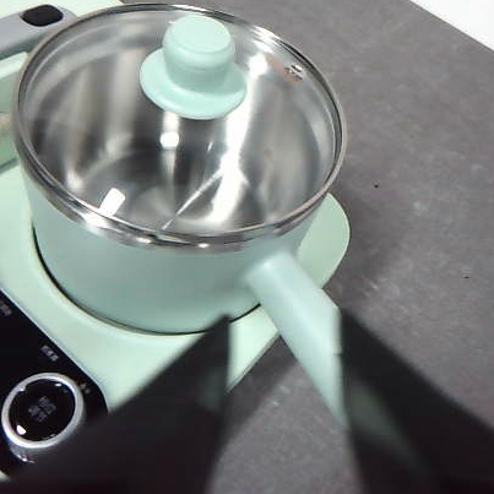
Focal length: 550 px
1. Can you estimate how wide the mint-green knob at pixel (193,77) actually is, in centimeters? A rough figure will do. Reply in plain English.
To grasp the mint-green knob at pixel (193,77), the gripper must open about 4 cm.
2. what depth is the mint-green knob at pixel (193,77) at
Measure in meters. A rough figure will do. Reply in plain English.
Seen from the camera, the mint-green knob at pixel (193,77) lies at a depth of 0.24 m.
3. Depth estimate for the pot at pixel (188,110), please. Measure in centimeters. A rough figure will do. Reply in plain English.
The pot at pixel (188,110) sits 24 cm from the camera.
